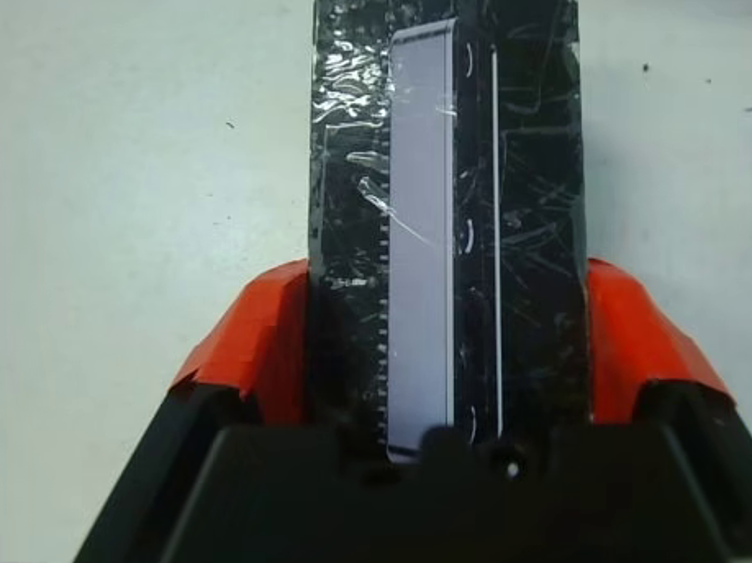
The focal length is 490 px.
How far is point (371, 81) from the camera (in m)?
0.115
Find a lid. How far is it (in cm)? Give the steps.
Location: (448, 202)
Endpoints: (310, 217), (582, 207)
Span in the image = sqrt((582 - 310)**2 + (217 - 207)**2) = 272 px
Actual span ~ 6.1 cm
Depth = focal length * actual span / span in the image = 490 * 6.1 / 272 = 11.0 cm
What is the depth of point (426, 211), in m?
0.109
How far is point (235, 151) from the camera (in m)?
0.150
